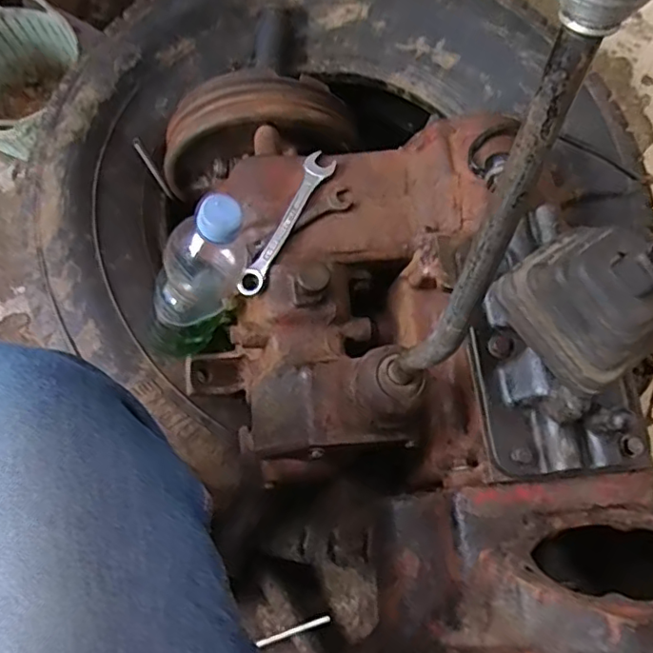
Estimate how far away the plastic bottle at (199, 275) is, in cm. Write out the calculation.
Edges: (227, 195), (172, 356)
True span across the line of sight ≈ 15.1 cm
Apparent span = √((227 − 172)² + (356 − 195)²) = 170 px
Focal length ≈ 590 px
Distance from the camera = focal length × true span ÷ apparent span = 590 × 15.1 ÷ 170 = 52.4 cm
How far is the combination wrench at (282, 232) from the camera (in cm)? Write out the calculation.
Edges: (321, 156), (238, 290)
True span across the line of sight ≈ 14.0 cm
Apparent span = √((321 − 238)² + (290 − 156)²) = 158 px
Distance from the camera = focal length × true span ÷ apparent span = 590 × 14.0 ÷ 158 = 52.3 cm
